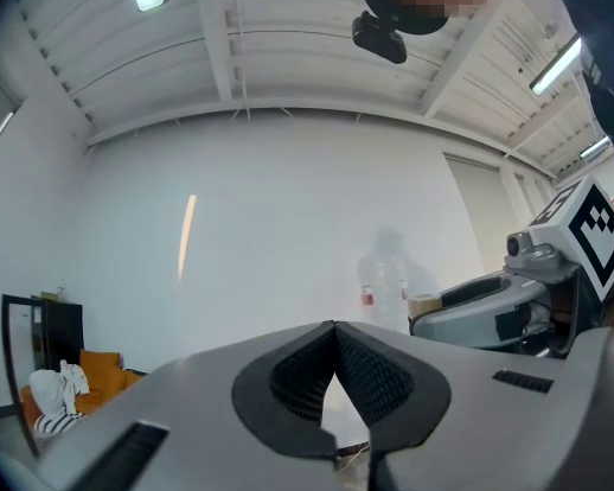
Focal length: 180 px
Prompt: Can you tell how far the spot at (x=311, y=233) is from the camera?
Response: roughly 47.0 in

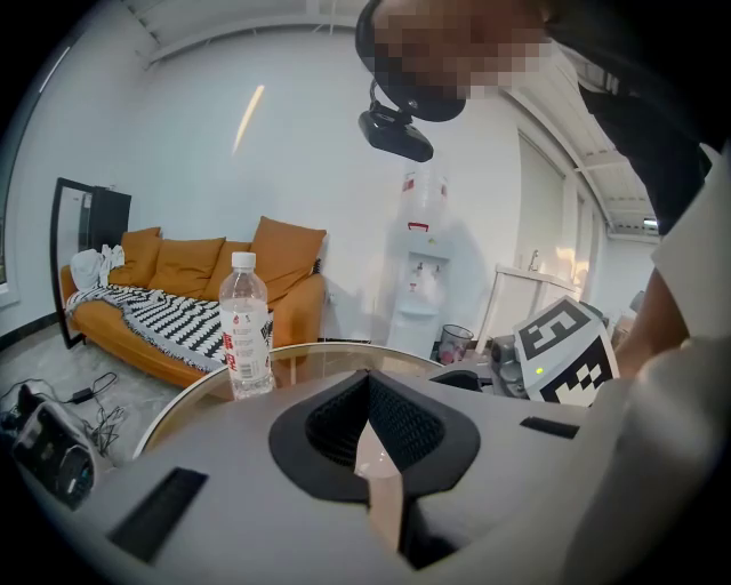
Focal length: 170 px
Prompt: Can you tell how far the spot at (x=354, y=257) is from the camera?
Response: roughly 42.1 in

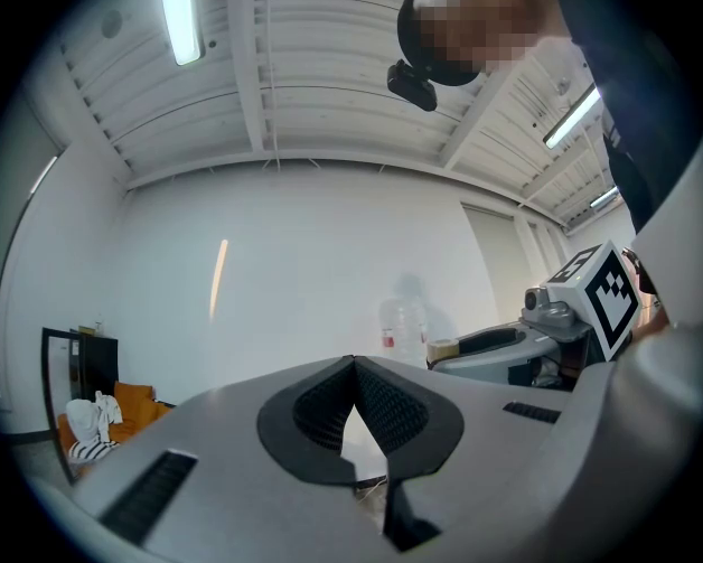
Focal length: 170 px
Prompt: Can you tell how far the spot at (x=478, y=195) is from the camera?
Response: roughly 75.7 in

